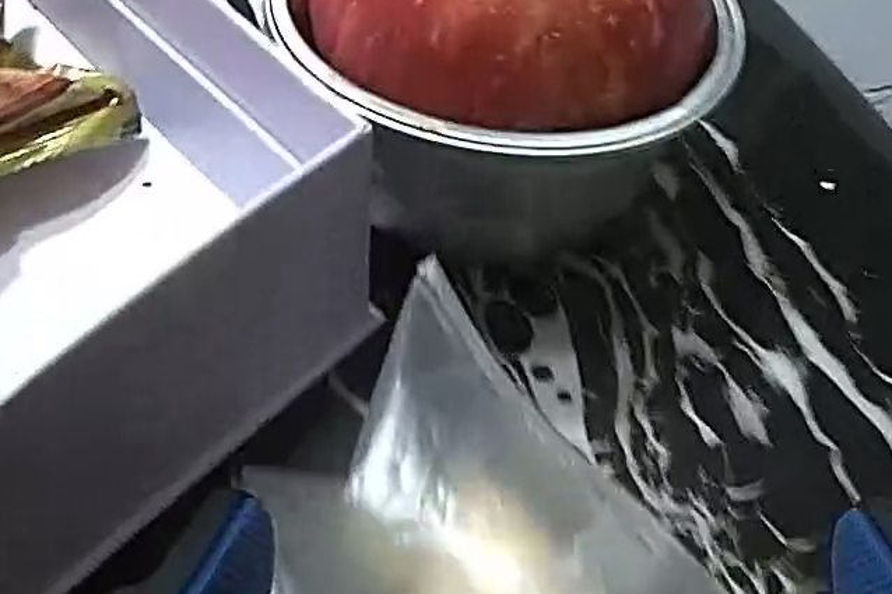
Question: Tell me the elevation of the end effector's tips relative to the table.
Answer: 1.3 inches

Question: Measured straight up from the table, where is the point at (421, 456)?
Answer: 0.0 inches

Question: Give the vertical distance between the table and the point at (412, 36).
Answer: 2.6 inches

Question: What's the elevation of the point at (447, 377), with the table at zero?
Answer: 0.0 inches

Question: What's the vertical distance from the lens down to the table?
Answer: 6.2 inches

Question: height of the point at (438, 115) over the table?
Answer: 2.1 inches

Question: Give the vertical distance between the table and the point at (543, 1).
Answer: 2.9 inches

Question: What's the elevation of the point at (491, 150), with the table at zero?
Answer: 2.1 inches

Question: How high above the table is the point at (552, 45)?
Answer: 2.7 inches

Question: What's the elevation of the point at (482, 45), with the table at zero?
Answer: 2.7 inches

